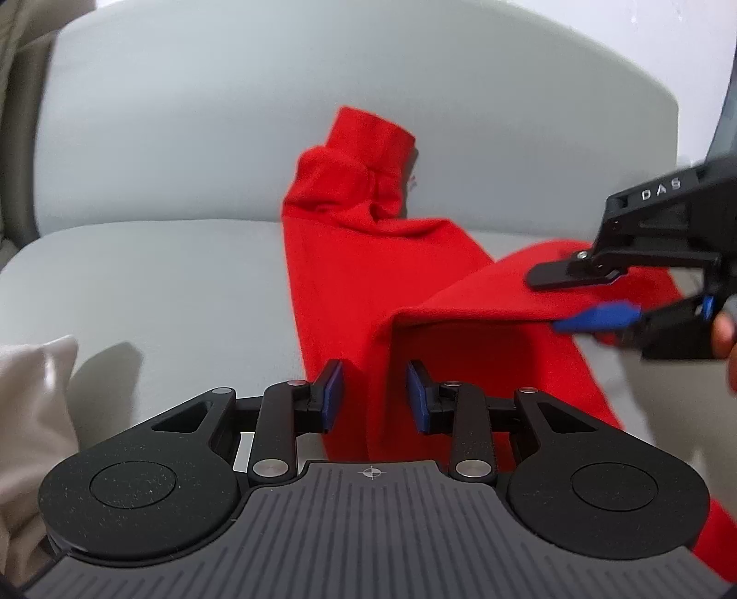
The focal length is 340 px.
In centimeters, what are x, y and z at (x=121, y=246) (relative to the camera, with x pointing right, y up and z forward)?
(-21.5, 3.9, 23.2)

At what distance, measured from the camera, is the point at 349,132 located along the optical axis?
26.7 centimetres

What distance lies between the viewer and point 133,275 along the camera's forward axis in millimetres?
206

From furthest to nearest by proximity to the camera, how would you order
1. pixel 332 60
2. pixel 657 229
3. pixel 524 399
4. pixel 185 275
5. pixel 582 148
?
pixel 582 148 → pixel 332 60 → pixel 185 275 → pixel 657 229 → pixel 524 399

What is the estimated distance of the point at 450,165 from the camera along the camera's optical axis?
313mm

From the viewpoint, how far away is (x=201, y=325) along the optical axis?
182 millimetres

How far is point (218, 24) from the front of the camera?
0.778 ft

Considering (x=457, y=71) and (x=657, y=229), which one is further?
(x=457, y=71)

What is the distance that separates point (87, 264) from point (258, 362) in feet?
0.63

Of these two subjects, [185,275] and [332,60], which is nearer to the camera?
[185,275]

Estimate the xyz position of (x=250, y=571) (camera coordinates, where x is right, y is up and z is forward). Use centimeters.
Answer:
(-1.7, -4.0, 3.4)

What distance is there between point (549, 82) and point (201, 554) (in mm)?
429

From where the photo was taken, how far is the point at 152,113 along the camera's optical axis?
25.9 centimetres

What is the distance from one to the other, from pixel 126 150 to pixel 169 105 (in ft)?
0.22

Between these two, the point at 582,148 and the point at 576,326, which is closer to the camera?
the point at 576,326

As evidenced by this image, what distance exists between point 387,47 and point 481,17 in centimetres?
11.3

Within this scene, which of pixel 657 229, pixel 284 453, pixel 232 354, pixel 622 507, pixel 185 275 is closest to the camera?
pixel 622 507

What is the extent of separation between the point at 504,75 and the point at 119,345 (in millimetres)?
402

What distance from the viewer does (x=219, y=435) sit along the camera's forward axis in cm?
7.5

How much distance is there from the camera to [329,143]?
279 mm

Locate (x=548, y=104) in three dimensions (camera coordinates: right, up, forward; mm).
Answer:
(190, 204, 297)

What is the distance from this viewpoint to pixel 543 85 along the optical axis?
0.29 metres

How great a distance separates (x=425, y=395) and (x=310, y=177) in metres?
0.23
